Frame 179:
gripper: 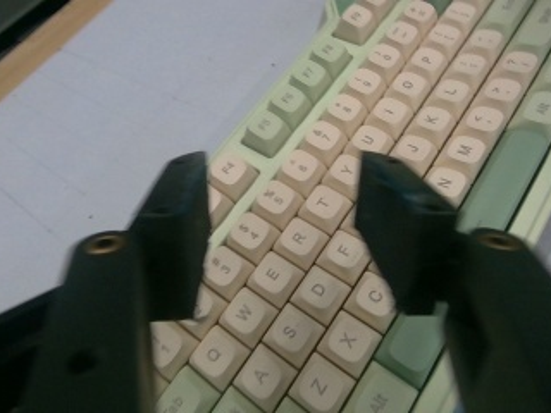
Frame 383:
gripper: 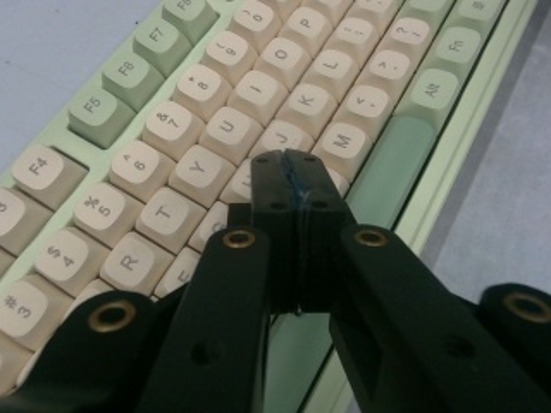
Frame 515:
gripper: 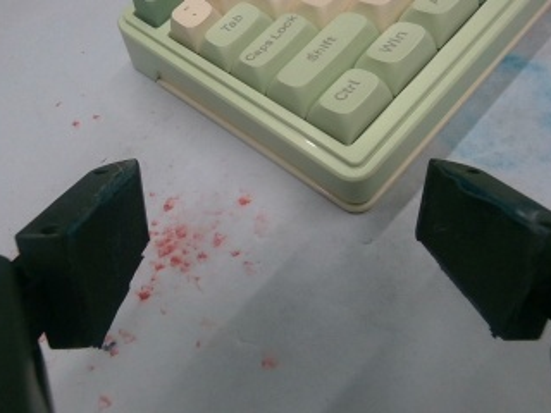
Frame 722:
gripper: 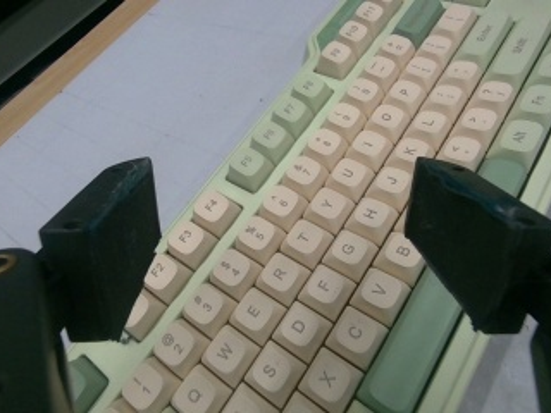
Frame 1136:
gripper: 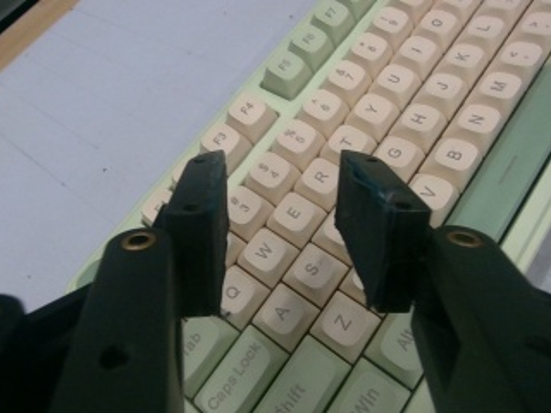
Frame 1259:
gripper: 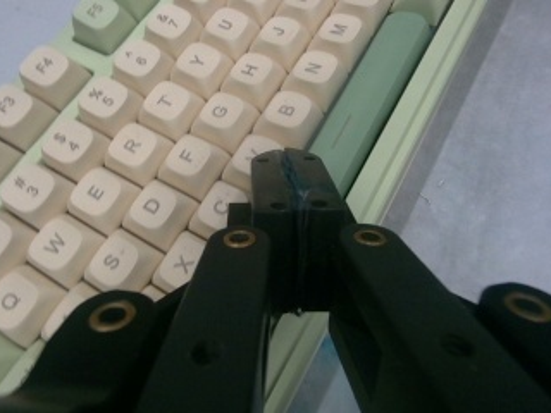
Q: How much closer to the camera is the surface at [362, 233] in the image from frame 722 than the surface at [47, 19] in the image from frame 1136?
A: 17.7 cm
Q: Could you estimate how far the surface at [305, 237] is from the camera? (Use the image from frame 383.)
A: 8.8 cm
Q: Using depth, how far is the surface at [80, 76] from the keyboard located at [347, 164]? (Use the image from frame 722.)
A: 29.5 cm
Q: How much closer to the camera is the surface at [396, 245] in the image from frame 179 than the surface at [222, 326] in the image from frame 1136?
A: 4.5 cm
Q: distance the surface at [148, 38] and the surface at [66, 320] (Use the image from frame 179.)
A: 30.1 cm
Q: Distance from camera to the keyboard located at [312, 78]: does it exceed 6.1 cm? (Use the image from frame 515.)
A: yes
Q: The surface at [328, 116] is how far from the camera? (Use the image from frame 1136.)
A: 15.9 cm
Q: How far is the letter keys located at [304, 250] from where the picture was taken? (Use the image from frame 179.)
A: 15.4 cm
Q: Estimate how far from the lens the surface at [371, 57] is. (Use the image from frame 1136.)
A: 16.8 cm
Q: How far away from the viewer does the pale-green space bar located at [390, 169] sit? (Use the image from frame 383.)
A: 12.6 cm
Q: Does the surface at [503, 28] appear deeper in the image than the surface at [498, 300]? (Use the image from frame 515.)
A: yes
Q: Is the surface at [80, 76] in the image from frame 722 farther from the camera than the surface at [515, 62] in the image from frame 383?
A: yes
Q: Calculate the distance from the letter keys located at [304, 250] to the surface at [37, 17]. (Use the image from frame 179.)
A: 168.0 cm
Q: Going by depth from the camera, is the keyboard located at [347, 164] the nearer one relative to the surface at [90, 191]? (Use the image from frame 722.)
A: no
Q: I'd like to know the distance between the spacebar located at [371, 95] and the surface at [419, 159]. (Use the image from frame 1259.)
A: 3.4 cm
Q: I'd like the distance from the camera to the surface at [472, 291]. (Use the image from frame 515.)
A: 8.4 cm
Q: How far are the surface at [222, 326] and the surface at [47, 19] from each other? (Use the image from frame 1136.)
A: 35.4 cm
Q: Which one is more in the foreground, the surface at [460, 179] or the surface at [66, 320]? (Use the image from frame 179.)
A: the surface at [66, 320]
